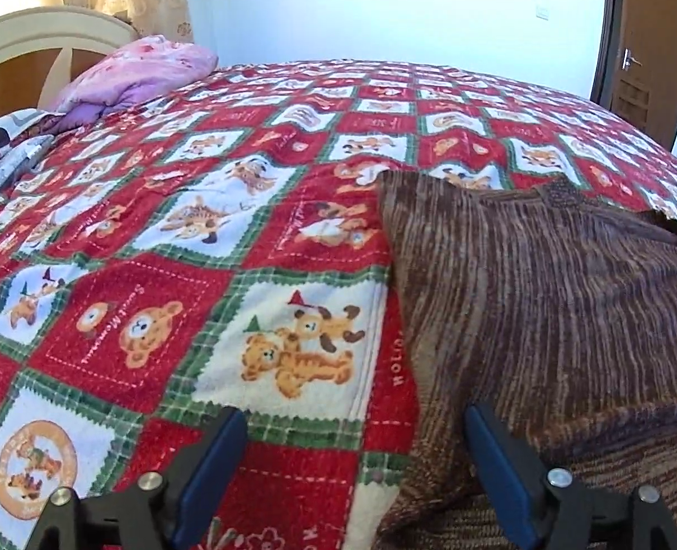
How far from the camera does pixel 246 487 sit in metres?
0.10

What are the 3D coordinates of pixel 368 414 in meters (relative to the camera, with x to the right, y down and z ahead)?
(0.011, 0.051, 0.118)

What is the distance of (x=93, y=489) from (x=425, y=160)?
333 mm

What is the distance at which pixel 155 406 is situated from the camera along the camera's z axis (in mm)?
117

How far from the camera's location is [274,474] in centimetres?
10.0

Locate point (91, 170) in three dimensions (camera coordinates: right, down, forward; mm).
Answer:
(-341, -158, 371)

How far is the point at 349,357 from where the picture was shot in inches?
5.46

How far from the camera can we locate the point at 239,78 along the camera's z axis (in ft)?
2.65

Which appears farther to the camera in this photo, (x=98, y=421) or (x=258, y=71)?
(x=258, y=71)

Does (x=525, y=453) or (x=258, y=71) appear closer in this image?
(x=525, y=453)

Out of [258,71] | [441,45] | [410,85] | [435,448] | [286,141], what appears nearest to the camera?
[435,448]

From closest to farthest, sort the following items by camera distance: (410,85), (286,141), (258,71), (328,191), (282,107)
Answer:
(328,191)
(286,141)
(282,107)
(410,85)
(258,71)

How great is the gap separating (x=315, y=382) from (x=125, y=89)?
3.373 feet

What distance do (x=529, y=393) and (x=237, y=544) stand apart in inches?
4.61

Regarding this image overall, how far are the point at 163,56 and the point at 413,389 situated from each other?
125.6 cm

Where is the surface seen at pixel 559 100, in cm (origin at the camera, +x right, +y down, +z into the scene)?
(61.1, -52.4, 73.3)

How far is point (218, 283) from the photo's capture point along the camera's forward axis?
0.17 meters

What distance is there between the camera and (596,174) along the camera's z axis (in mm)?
291

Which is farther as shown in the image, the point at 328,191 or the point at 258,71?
the point at 258,71

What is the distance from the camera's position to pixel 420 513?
8.2cm

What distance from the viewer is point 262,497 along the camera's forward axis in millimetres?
93

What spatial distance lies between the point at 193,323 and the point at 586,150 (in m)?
0.49

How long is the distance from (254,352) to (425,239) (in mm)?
100
